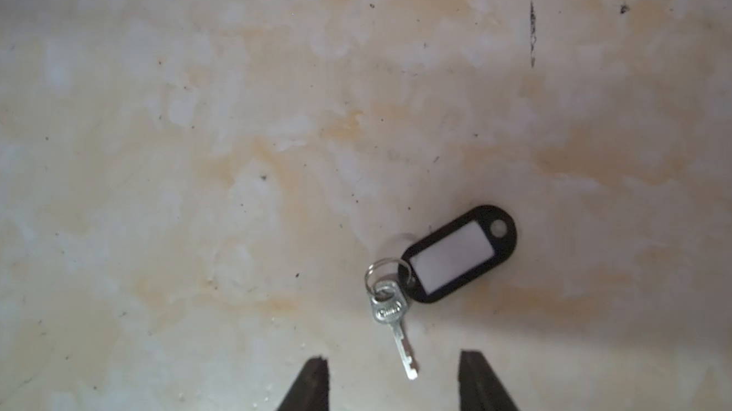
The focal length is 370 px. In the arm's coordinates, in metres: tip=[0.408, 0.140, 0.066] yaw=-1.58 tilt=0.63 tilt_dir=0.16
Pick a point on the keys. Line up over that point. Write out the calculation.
Keys: at (430, 275)
Where the gripper would land: (404, 335)
Gap right in the image ≈ 0.010 m
Gap up in the image ≈ 0.022 m
Image right, in the arm's axes = (cos(yaw), sin(yaw)) = (cos(-1.58), sin(-1.58)) = (-0.009, -1.000)
Image up, in the arm's axes = (-sin(yaw), cos(yaw)) = (1.000, -0.009)
Move = gap right * image right + gap up * image up = 0.010 * (-0.009, -1.000) + 0.022 * (1.000, -0.009) = (0.022, -0.010) m
New position = tip + move = (0.408, 0.140) + (0.022, -0.010) = (0.430, 0.130) m
Length of the move = sqrt(0.022^2 + (-0.010)^2) = 0.024 m
Already lined up (within 0.02 m)? 0.024 >= 0.02, so no
